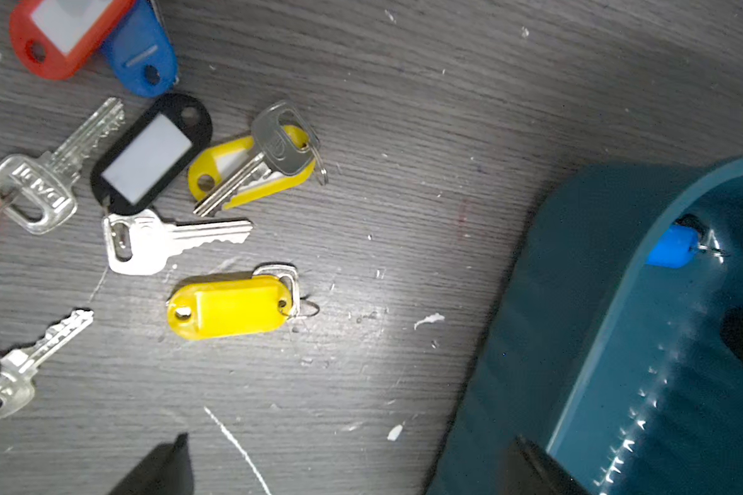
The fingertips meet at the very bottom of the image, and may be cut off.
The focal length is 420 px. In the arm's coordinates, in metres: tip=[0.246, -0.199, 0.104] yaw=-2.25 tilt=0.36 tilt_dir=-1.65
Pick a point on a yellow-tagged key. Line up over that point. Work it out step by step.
Yellow-tagged key: at (227, 308)
Spot straight below the gripper: (273, 305)
Offset right in the picture ~ -0.018 m
Offset up in the picture ~ 0.001 m
Picture right, in the arm's axes = (cos(yaw), sin(yaw)) = (cos(-2.25), sin(-2.25)) = (-0.628, -0.778)
Picture up, in the arm's axes = (-sin(yaw), cos(yaw)) = (0.778, -0.628)
Move = offset right * picture right + offset up * picture up = -0.018 * (-0.628, -0.778) + 0.001 * (0.778, -0.628) = (0.012, 0.013) m
New position = tip + move = (0.246, -0.199) + (0.012, 0.013) = (0.258, -0.186) m
Distance to move = sqrt(0.012**2 + 0.013**2) = 0.018 m
Lined up before the move (within 0.02 m)? 0.018 < 0.02, so yes
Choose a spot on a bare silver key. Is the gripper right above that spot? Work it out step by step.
Bare silver key: at (143, 242)
Spot straight below the gripper: (273, 305)
Offset right in the picture ~ -0.047 m
Offset up in the picture ~ 0.029 m
Picture right, in the arm's axes = (cos(yaw), sin(yaw)) = (cos(-2.25), sin(-2.25)) = (-0.628, -0.778)
Picture up, in the arm's axes = (-sin(yaw), cos(yaw)) = (0.778, -0.628)
Move = offset right * picture right + offset up * picture up = -0.047 * (-0.628, -0.778) + 0.029 * (0.778, -0.628) = (0.052, 0.018) m
New position = tip + move = (0.246, -0.199) + (0.052, 0.018) = (0.298, -0.181) m
Distance to move = sqrt(0.052**2 + 0.018**2) = 0.055 m
Lined up (within 0.02 m)? 0.055 >= 0.02, so no
